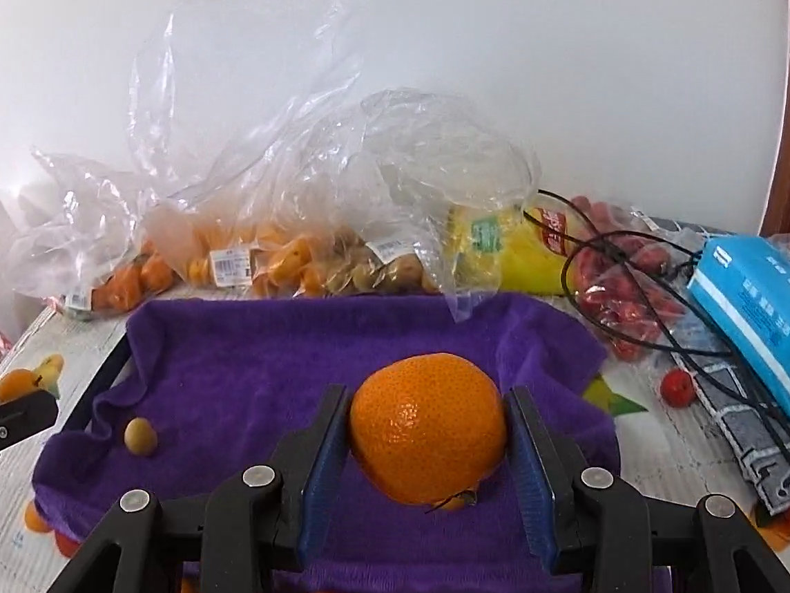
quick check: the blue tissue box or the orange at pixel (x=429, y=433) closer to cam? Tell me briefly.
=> That would be the orange.
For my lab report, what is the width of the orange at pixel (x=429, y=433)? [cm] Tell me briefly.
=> Looks like 3.9cm.
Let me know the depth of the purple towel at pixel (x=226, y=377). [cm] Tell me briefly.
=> It's roughly 29.7cm from the lens.
